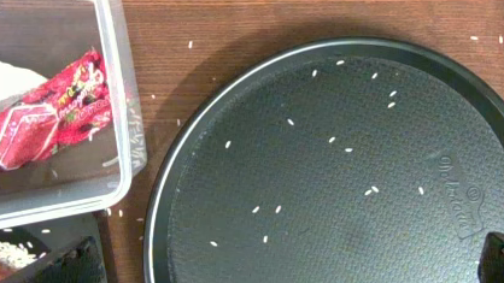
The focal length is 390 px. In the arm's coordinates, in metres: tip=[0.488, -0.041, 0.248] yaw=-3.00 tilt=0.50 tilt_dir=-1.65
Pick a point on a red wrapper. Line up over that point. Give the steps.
Red wrapper: at (60, 112)
Going straight down, the gripper lands at: (258, 164)
Error right in the image ≈ -0.162 m
Error up in the image ≈ 0.043 m
Image right, in the arm's axes = (cos(yaw), sin(yaw)) = (cos(-3.00), sin(-3.00)) = (-0.990, -0.141)
Image up, in the arm's axes = (-sin(yaw), cos(yaw)) = (0.141, -0.990)
Move = error right × image right + error up × image up = -0.162 × (-0.990, -0.141) + 0.043 × (0.141, -0.990) = (0.166, -0.020) m
Goal = tip + move = (0.488, -0.041) + (0.166, -0.020) = (0.654, -0.061) m
Distance to move = √(0.166² + (-0.020)²) = 0.167 m
Lined up already (within 0.02 m)? 0.167 ≥ 0.02, so no
